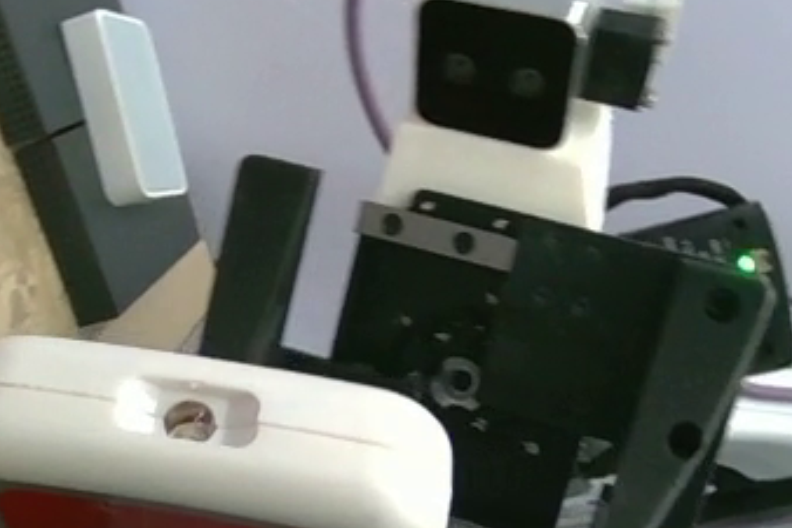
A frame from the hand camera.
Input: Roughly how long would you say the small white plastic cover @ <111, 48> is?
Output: 0.102 metres.
